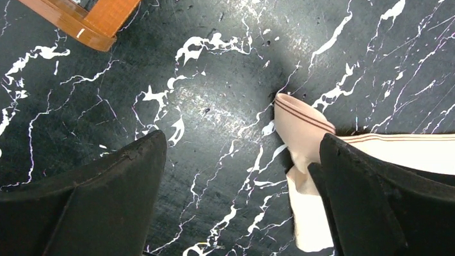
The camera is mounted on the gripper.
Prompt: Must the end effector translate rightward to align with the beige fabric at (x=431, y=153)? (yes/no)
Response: yes

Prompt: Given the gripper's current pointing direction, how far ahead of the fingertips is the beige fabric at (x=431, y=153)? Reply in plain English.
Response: In the pointing direction, the distance still to close between the jaws and the beige fabric at (x=431, y=153) is 0.087 m.

